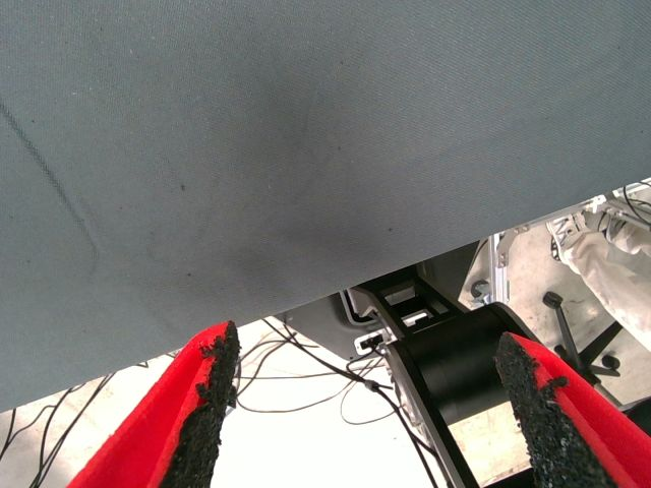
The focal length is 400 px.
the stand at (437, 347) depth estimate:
48.6 cm
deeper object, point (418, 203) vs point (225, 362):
point (418, 203)
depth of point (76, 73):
14.7 cm
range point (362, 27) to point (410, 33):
2.1 cm
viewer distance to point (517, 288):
130.9 cm
